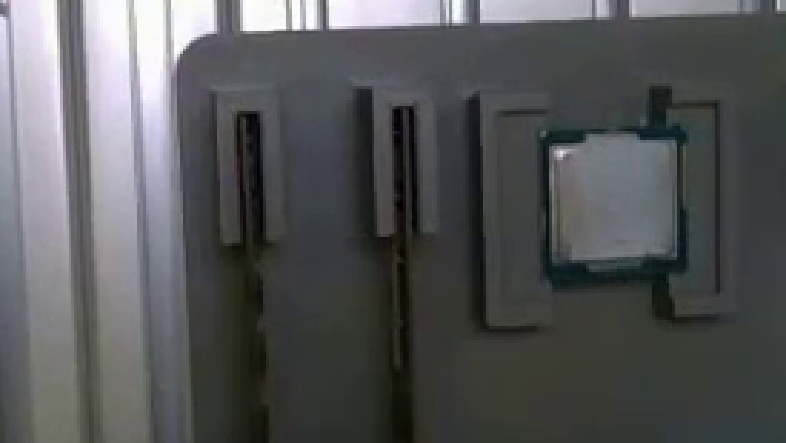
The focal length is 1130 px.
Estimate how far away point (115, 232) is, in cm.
28.9
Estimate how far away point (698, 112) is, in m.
0.278
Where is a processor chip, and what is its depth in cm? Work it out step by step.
Position in the image: (610, 178)
Edges: (610, 129), (618, 277)
Apparent size = sqrt((618 - 610)**2 + (277 - 129)**2) = 148 px
True size ~ 3.7 cm
Depth = focal length * true size / apparent size = 1130 * 3.7 / 148 = 28.2 cm
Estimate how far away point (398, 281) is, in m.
0.281
